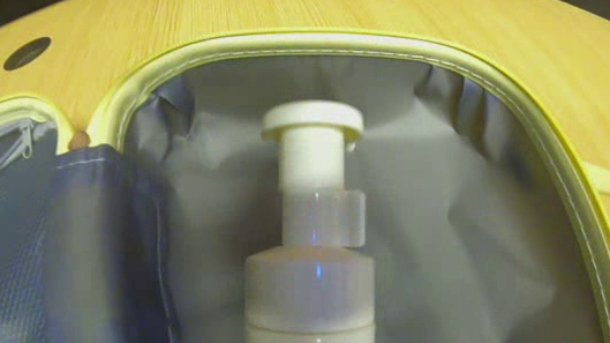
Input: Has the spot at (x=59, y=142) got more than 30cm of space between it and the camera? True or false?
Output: false
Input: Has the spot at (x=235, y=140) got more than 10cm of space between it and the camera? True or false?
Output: true
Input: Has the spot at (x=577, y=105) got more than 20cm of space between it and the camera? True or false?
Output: true
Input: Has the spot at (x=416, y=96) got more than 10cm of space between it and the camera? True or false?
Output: true
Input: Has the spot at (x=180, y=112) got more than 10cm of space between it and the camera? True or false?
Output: true
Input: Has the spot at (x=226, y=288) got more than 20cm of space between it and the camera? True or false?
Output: false
